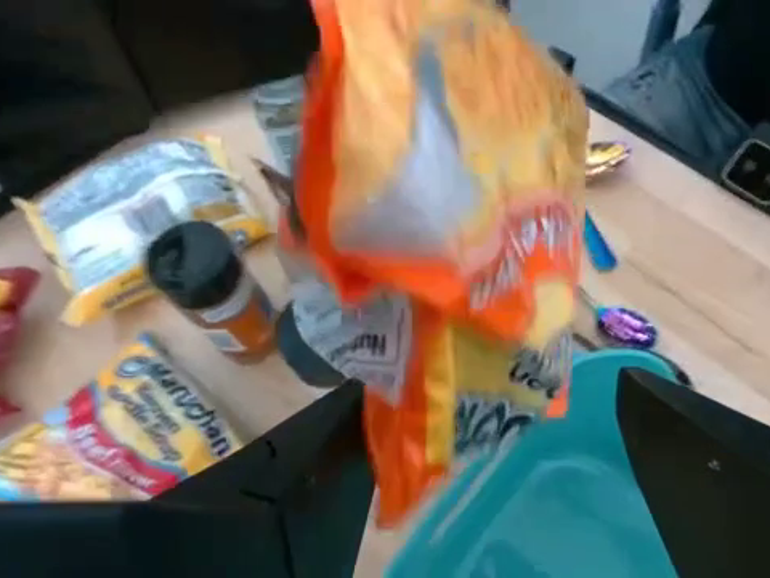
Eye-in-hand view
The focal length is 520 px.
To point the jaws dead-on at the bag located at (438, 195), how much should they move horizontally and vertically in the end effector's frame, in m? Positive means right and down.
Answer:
-0.011, -0.044
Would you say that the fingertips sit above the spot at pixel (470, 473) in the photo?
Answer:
Yes
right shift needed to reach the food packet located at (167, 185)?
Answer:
No
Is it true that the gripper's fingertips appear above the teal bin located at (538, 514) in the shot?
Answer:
Yes
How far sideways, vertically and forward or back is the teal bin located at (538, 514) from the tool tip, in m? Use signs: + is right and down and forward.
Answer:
0.042, 0.171, 0.147
